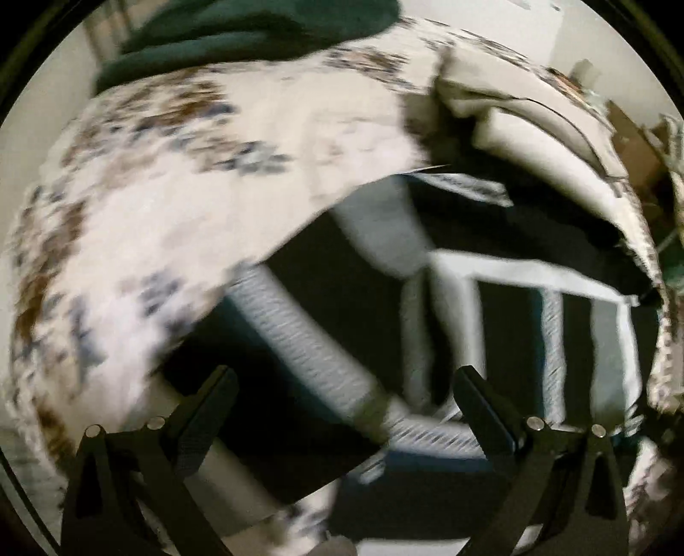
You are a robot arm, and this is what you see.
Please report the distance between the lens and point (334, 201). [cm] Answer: Point (334, 201) sits about 23.5cm away.
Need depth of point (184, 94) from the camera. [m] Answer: About 0.306m.
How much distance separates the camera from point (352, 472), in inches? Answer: It's roughly 5.9in from the lens.
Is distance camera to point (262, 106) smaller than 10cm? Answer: no
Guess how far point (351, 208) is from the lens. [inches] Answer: Its depth is about 8.2in.
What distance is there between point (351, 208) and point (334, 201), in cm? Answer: It comes to 3.4cm.
